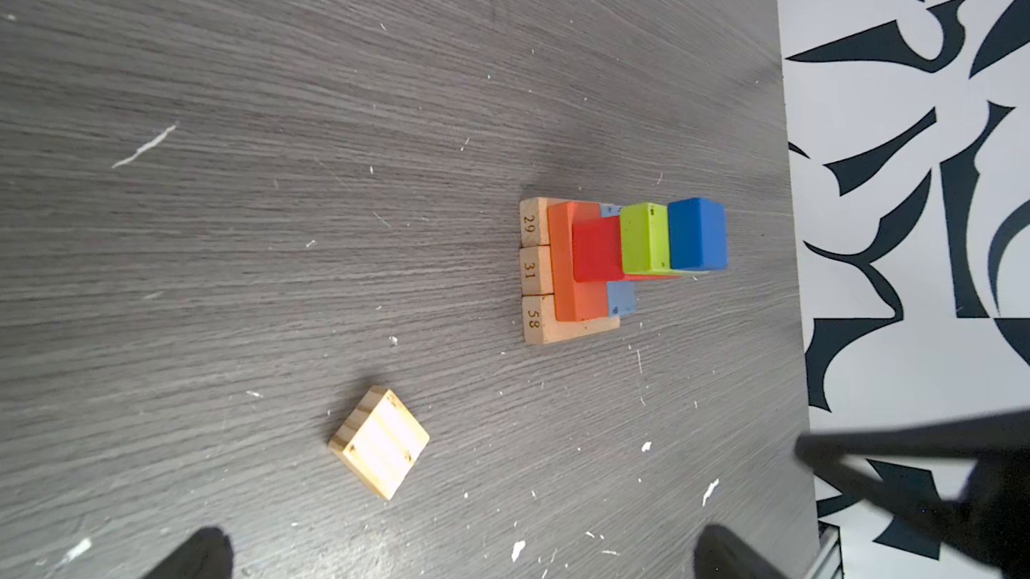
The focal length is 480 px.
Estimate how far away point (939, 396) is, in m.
0.55
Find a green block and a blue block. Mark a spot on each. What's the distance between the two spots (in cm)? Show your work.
Green block: at (641, 217), depth ≈ 21.7 cm
Blue block: at (698, 250), depth ≈ 21.6 cm
Offset in the image plane ≈ 2.9 cm
Depth offset = 21.7 - 21.6 = 0.1 cm
Distance = √(offset in the image plane² + depth offset²) = √(2.9² + 0.1²) = 2.9 cm
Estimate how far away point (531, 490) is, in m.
0.26
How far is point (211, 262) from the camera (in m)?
0.17
